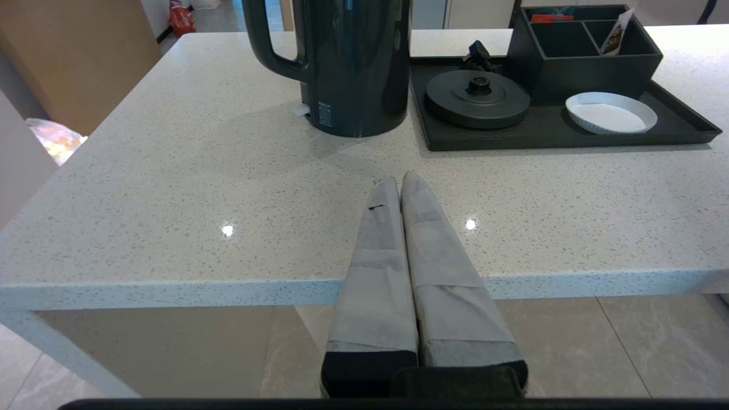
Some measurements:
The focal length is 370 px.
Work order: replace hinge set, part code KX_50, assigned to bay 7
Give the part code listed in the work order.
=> KX_50
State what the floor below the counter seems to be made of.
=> beige stone or ceramic tiles
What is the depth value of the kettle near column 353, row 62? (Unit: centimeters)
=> 40.5
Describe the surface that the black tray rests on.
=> a white speckled countertop
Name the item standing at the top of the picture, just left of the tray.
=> a dark kettle or jug
